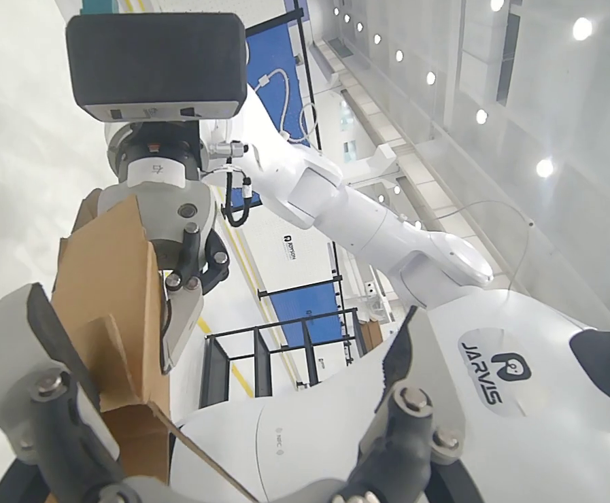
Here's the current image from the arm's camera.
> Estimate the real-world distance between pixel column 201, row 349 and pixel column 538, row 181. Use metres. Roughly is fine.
4.33 metres or so.
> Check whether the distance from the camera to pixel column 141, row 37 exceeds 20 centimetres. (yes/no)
No
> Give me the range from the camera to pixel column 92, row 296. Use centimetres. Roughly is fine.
It's 13 centimetres away.
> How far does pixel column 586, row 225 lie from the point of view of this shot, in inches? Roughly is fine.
Looks like 153 inches.
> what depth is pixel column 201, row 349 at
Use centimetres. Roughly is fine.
That's 219 centimetres.
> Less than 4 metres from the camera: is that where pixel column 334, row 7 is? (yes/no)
No
